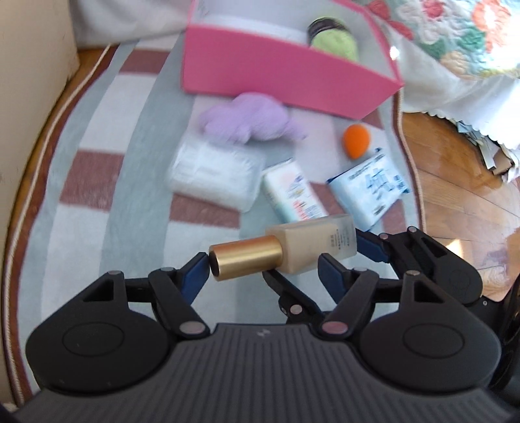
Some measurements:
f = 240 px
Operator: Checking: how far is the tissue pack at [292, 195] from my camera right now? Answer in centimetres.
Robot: 26.3 centimeters
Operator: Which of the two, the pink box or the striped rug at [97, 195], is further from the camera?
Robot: the pink box
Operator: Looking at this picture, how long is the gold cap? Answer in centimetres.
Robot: 4.4 centimeters
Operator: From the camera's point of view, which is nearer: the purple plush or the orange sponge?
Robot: the purple plush
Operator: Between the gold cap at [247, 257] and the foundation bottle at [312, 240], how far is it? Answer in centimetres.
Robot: 4.2 centimeters
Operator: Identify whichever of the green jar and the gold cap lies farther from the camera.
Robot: the green jar
